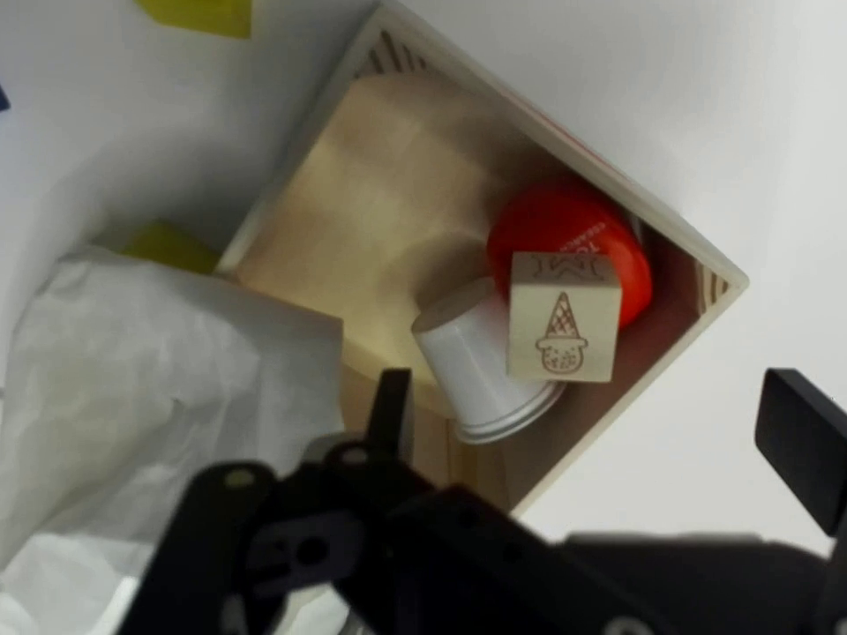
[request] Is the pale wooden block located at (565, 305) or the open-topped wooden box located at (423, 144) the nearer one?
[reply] The pale wooden block
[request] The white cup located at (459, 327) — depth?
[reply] Approx. 20.9 centimeters
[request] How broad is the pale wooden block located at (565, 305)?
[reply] Approx. 2.9 centimeters
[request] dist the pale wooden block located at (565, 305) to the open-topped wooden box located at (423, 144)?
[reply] Approx. 7.8 centimeters
